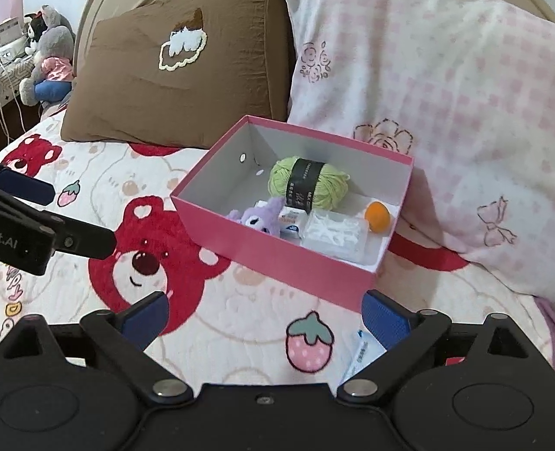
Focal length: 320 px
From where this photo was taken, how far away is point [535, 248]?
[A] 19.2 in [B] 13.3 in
B
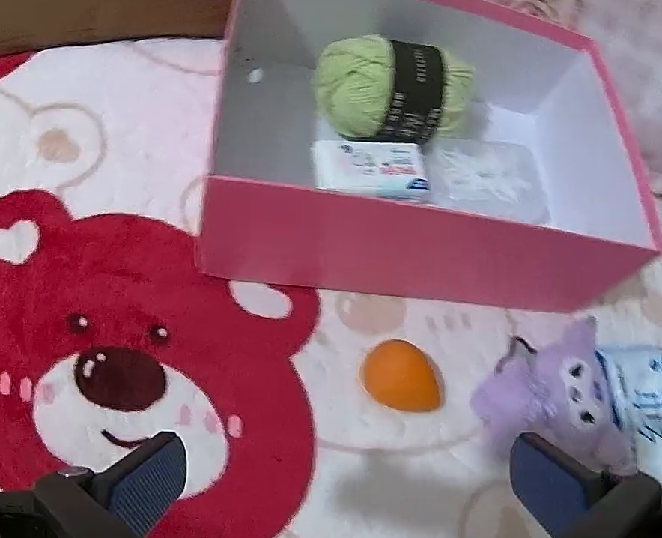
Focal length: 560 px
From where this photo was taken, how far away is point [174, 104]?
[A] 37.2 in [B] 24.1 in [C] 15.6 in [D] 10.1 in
C
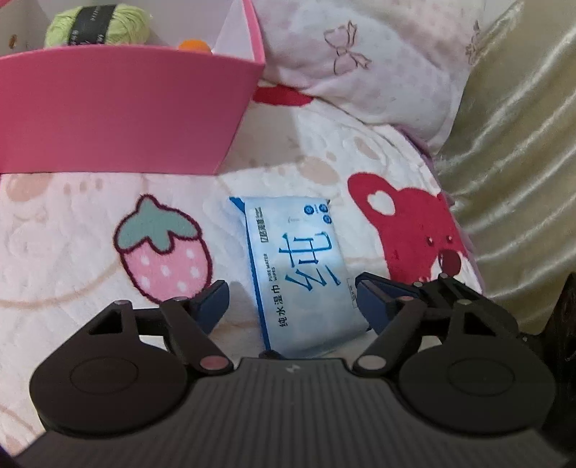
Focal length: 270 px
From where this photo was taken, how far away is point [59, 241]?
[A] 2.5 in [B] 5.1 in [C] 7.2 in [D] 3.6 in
B
